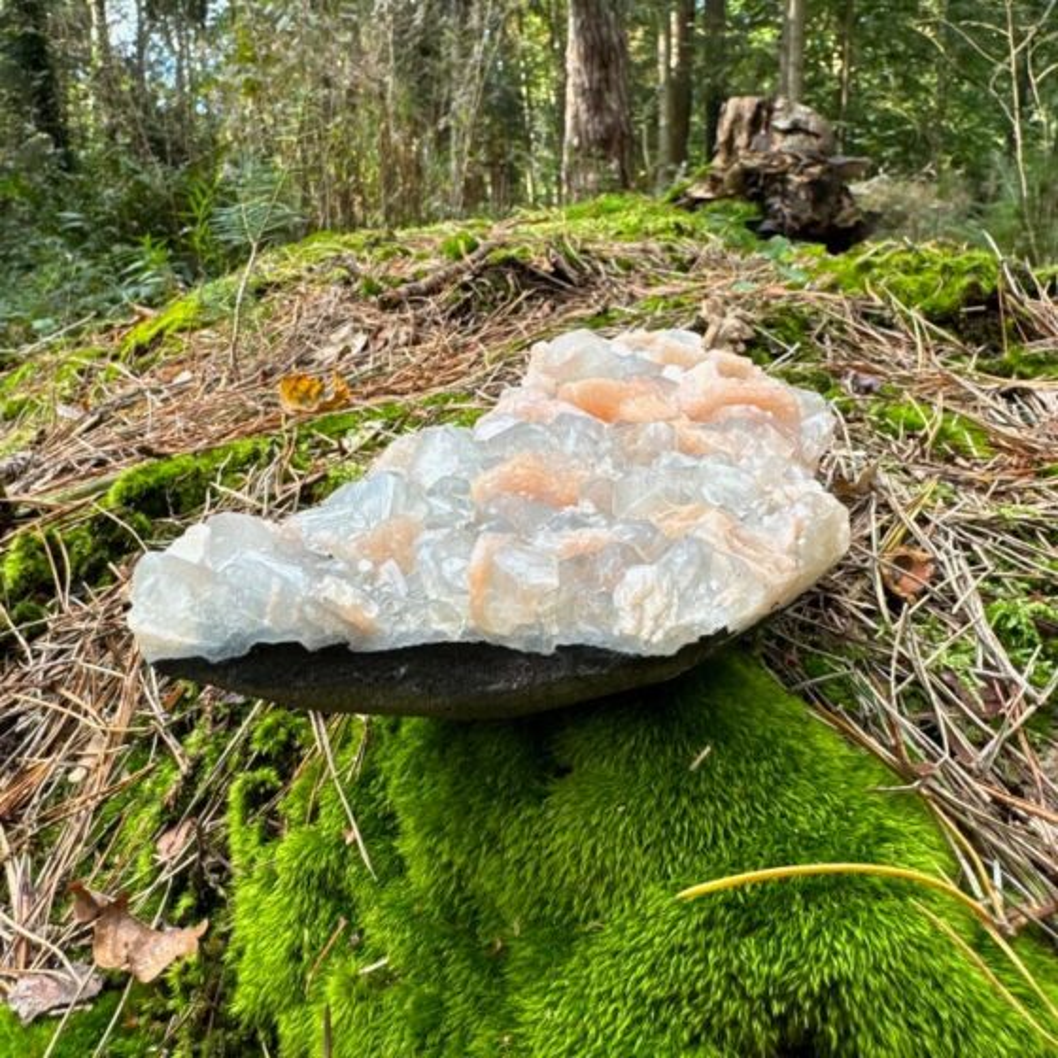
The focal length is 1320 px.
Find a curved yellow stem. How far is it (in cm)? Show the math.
Location: (836, 871)
Edges: (677, 894), (983, 905)
Size in the image = √((983 − 677)² + (905 − 894)²) = 306 px
True size ≈ 5.7 cm
Distance from the camera = focal length × true size / size in the image = 1320 × 5.7 / 306 = 24.6 cm
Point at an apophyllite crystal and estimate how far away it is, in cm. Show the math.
Location: (537, 518)
Edges: (129, 620), (826, 444)
Size in the image = √((826 − 129)² + (620 − 444)²) = 719 px
True size ≈ 14.3 cm
Distance from the camera = focal length × true size / size in the image = 1320 × 14.3 / 719 = 26.3 cm
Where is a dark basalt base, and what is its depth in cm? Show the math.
Location: (433, 675)
Edges: (167, 675), (728, 635)
Size in the image = √((728 − 167)² + (675 − 635)²) = 562 px
True size ≈ 10.4 cm
Distance from the camera = focal length × true size / size in the image = 1320 × 10.4 / 562 = 24.4 cm
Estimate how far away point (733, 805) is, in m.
0.258
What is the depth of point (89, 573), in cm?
39.6
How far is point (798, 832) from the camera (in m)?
0.253
